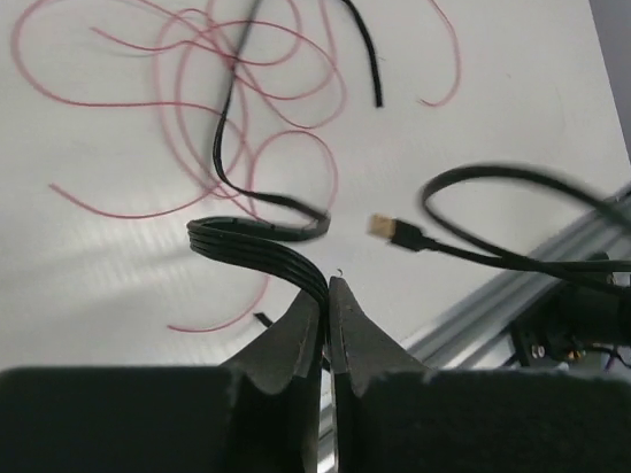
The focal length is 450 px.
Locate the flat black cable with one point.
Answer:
[247,238]

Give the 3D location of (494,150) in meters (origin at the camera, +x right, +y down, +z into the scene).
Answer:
(0.181, -0.087, 0.449)

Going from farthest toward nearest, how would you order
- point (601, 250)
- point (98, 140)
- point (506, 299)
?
1. point (601, 250)
2. point (506, 299)
3. point (98, 140)

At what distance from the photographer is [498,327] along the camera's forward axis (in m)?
0.432

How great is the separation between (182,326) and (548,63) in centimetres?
49.6

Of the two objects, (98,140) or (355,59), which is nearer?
(98,140)

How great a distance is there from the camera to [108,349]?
0.255 metres

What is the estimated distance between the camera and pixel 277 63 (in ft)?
1.070

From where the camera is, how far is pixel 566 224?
50.9 centimetres

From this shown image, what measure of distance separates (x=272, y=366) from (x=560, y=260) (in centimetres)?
50.6

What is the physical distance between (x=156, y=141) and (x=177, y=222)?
0.050 metres

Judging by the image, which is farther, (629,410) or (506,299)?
(506,299)

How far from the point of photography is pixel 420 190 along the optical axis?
38.9 centimetres

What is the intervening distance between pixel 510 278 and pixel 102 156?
15.03 inches

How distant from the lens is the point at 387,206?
37.0 centimetres

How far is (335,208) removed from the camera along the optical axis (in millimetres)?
342

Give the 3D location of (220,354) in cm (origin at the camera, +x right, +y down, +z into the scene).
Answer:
(-6.0, 7.4, 28.7)

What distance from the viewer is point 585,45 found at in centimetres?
55.9
